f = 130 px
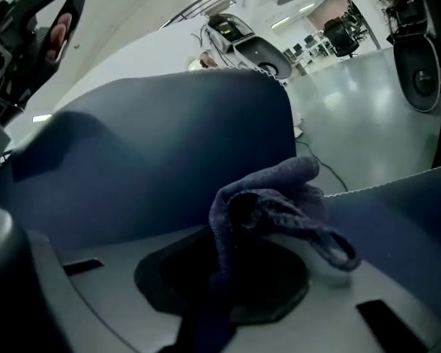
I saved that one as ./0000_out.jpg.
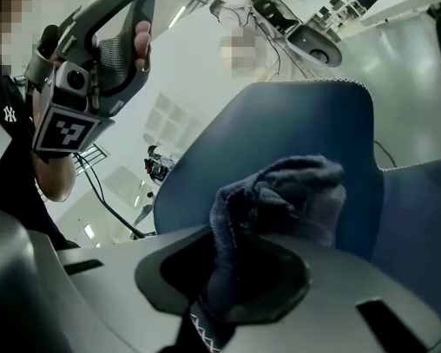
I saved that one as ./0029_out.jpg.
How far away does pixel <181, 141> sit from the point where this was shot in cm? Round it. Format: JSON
{"result_cm": 207}
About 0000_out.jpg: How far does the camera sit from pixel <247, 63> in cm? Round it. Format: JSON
{"result_cm": 73}
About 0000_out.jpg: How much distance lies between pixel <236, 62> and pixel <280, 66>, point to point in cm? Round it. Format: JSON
{"result_cm": 35}
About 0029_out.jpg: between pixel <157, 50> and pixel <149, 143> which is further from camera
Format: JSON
{"result": "pixel <149, 143>"}
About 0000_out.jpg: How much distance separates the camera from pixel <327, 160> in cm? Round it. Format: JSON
{"result_cm": 76}
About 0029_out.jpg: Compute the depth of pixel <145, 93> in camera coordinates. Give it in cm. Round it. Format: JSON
{"result_cm": 179}
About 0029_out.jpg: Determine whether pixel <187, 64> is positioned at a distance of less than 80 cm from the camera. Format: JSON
{"result": false}
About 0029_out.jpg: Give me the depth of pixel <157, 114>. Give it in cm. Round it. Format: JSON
{"result_cm": 190}
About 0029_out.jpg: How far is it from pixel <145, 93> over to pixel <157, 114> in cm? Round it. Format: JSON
{"result_cm": 45}
